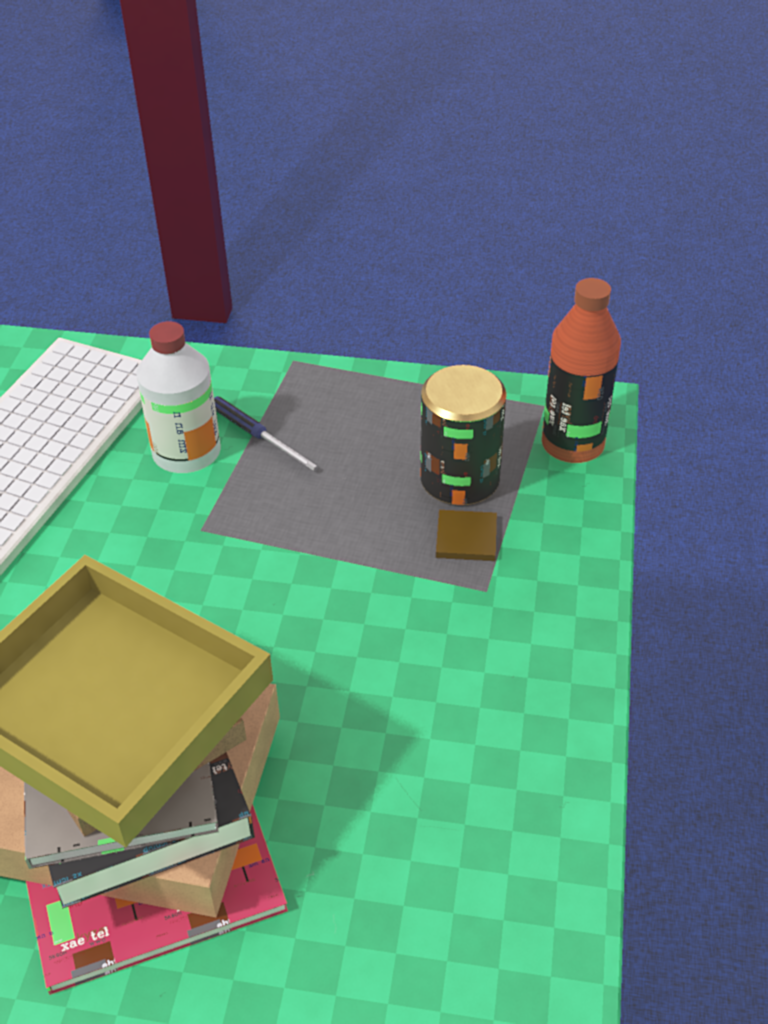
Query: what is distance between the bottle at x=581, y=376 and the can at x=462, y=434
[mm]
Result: about 123 mm
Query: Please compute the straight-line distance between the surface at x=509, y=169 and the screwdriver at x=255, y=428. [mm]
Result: about 2108 mm
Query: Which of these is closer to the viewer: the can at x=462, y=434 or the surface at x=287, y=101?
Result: the can at x=462, y=434
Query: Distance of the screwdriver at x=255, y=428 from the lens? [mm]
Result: about 1198 mm
